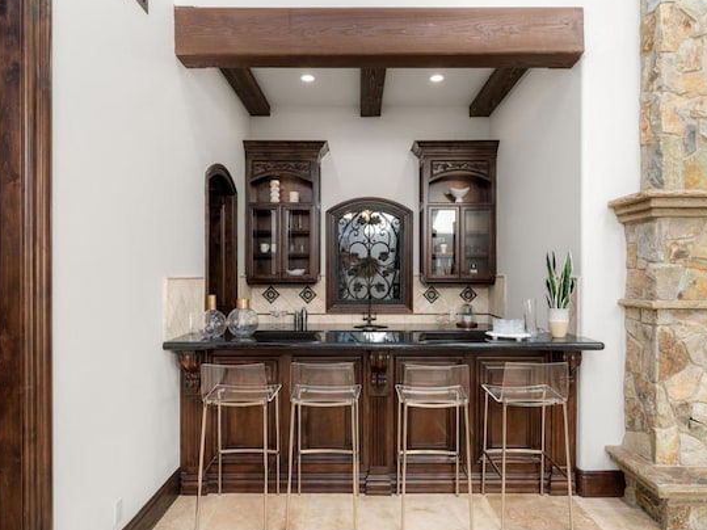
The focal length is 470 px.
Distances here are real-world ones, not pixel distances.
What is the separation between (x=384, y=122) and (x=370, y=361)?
3.26 meters

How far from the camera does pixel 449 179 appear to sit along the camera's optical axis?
537cm

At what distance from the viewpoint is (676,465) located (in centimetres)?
281

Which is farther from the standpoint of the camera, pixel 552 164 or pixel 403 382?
pixel 552 164

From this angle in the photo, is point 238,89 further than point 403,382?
Yes

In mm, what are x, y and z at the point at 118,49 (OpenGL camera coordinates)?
(-1220, 1123, -2464)

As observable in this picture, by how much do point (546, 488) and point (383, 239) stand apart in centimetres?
308

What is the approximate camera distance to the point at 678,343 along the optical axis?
2821mm

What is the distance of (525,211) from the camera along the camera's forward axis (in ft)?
14.2

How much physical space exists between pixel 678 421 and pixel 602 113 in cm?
203

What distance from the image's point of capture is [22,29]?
72.6 inches

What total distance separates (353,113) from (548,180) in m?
2.56

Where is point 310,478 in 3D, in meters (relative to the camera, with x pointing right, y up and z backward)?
(-0.30, -1.47, -3.24)

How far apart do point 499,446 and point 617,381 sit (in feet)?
3.00

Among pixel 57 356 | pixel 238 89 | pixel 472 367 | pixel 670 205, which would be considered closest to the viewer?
pixel 57 356

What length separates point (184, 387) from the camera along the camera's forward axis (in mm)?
3264

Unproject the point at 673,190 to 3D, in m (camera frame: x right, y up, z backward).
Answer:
(1.96, 0.45, -2.82)

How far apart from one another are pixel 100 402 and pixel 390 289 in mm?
3640

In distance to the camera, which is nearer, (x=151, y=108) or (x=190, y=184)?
(x=151, y=108)

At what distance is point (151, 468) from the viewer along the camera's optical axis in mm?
2815

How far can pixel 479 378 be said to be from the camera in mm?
3245

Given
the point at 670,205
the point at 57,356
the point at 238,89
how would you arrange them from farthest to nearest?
the point at 238,89
the point at 670,205
the point at 57,356

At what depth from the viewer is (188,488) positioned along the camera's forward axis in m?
3.23
